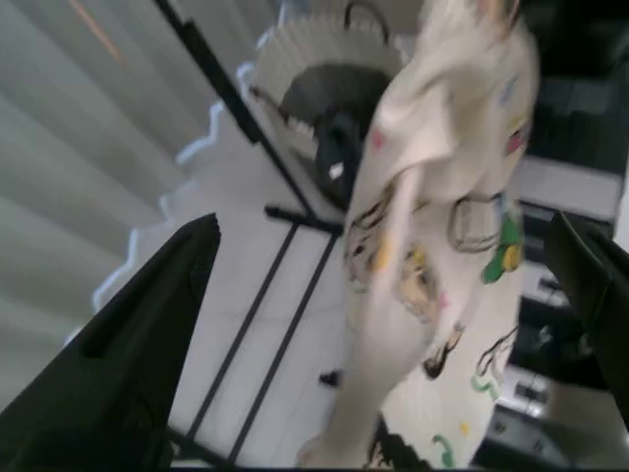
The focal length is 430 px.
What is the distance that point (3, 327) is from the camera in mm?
1251

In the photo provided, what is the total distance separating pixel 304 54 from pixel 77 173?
73.9 centimetres

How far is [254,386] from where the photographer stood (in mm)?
1182

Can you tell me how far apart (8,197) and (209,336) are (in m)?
0.634

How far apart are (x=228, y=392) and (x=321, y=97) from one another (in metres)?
0.914

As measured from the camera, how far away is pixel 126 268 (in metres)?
1.519

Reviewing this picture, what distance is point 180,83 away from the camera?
1.522 metres

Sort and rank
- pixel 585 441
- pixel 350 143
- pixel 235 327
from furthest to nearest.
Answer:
pixel 235 327
pixel 350 143
pixel 585 441

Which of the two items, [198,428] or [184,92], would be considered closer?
[198,428]

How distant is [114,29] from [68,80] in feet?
0.711

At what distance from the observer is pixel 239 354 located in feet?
4.070

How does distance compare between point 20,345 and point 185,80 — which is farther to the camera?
point 185,80

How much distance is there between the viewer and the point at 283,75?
121.4 cm

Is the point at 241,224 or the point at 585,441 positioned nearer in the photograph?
the point at 585,441

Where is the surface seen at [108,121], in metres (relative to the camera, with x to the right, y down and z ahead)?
(-0.608, -0.340, 1.312)

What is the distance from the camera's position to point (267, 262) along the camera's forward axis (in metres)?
1.355

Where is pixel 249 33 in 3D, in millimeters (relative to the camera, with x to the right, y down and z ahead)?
(-257, -815, 1740)

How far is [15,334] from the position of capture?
50.61 inches

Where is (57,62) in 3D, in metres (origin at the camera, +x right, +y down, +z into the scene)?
(-0.659, -0.447, 1.148)

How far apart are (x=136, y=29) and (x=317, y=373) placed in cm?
114.8

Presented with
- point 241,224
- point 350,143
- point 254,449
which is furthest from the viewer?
point 241,224

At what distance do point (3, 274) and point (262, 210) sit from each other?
2.404 ft

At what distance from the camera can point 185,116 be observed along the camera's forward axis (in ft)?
5.171
